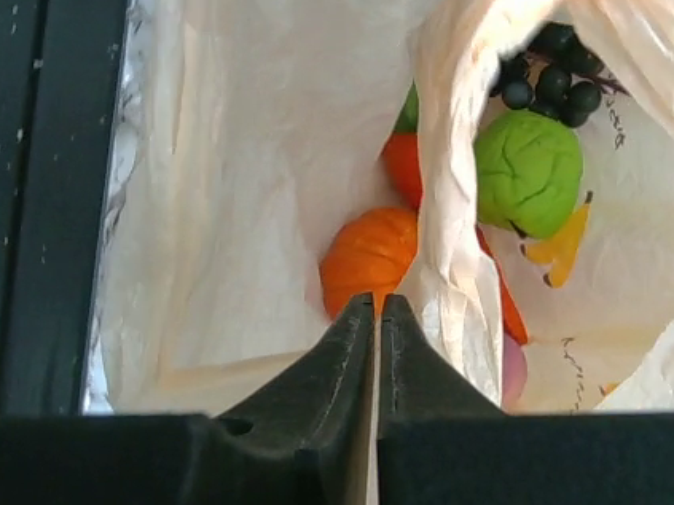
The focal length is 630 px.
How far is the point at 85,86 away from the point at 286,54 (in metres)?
0.106

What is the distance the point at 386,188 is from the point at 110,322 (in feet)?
0.547

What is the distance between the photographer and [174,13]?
0.327 meters

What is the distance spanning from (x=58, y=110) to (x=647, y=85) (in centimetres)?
26.1

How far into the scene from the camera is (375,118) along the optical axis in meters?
0.376

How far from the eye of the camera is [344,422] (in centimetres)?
8.0

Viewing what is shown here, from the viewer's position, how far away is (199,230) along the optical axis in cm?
33.7

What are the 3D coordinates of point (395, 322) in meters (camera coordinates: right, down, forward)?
(0.012, 0.014, 0.124)

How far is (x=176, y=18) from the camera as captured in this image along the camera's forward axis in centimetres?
32.7

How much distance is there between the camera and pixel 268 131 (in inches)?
13.78

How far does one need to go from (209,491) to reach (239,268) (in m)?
0.313

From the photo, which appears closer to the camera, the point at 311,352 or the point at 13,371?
the point at 311,352

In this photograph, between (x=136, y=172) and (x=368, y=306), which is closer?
(x=368, y=306)

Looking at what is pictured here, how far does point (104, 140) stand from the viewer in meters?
0.318

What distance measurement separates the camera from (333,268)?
33.1 cm

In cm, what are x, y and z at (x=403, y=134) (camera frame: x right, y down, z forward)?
(3.9, -6.9, 36.2)

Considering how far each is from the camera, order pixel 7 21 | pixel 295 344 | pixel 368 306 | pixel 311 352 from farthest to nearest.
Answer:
pixel 295 344 > pixel 7 21 > pixel 368 306 > pixel 311 352
